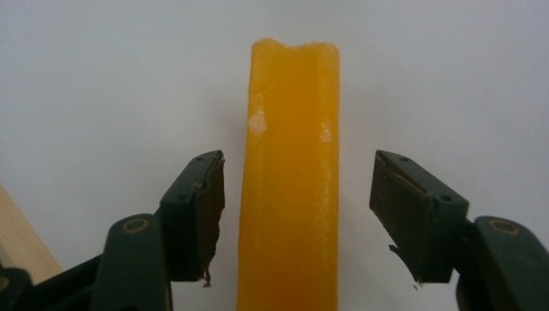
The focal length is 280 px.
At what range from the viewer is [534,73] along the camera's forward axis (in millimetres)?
154

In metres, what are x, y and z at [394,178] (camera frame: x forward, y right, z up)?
(0.086, 0.037, -0.007)

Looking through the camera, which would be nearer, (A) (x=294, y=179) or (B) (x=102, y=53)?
(A) (x=294, y=179)

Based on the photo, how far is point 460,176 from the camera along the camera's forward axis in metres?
0.146

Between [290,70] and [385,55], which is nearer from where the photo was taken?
[290,70]

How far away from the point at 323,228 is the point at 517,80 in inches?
6.03

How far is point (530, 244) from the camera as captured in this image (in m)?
0.059

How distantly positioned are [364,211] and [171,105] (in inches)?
4.70

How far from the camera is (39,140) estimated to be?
0.156 metres

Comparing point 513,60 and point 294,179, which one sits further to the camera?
point 513,60

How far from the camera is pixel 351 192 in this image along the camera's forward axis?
14.6 cm

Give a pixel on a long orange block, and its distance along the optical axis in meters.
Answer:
(291, 161), 0.083 meters

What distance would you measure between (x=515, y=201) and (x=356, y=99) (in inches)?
3.78

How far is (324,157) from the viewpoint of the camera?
8.2 centimetres

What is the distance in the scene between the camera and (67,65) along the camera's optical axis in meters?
0.163

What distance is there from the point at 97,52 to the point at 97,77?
0.051 feet

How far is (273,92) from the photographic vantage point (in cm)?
8.7

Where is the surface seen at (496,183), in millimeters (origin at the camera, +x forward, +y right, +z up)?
(145, 115, -15)
